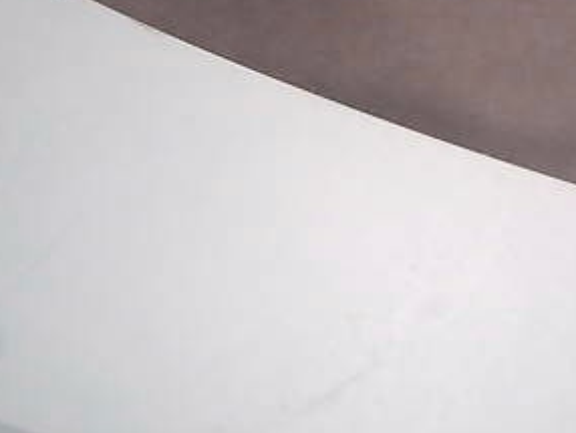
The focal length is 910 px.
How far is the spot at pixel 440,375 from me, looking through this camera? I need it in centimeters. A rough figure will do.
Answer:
About 33 cm.
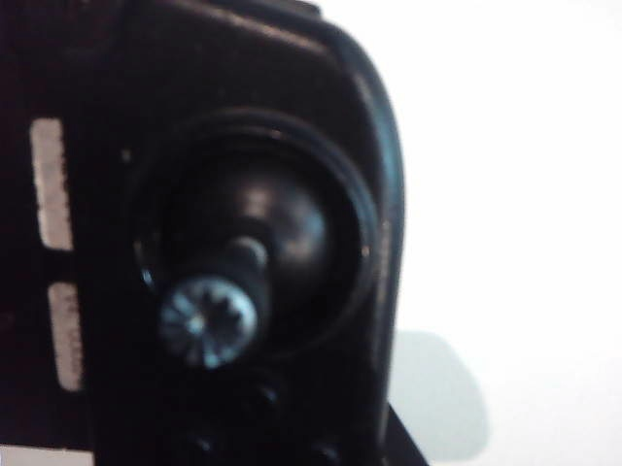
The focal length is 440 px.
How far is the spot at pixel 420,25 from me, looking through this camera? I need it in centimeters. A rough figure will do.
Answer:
About 9 cm.
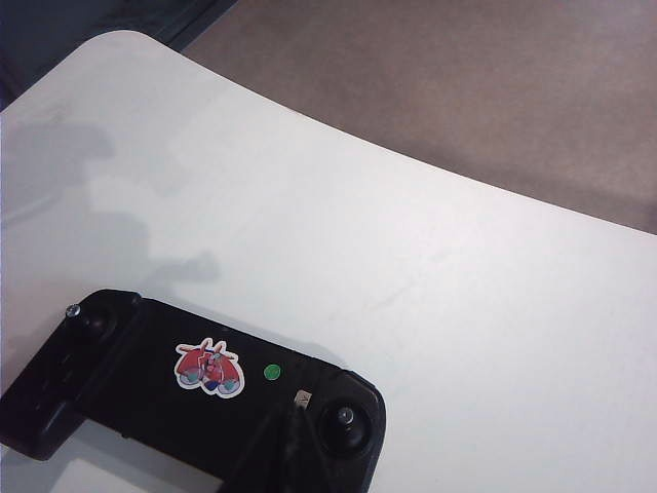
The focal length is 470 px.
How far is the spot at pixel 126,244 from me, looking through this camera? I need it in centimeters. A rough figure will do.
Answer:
About 37 cm.
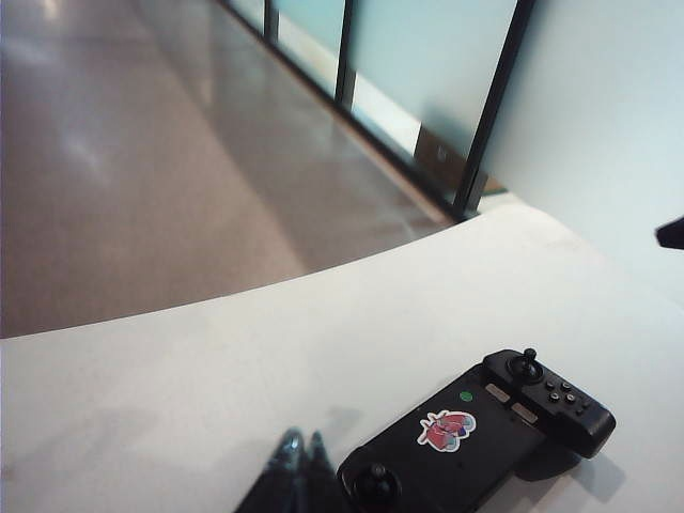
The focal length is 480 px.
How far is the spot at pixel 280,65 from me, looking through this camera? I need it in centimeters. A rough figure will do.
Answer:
About 273 cm.
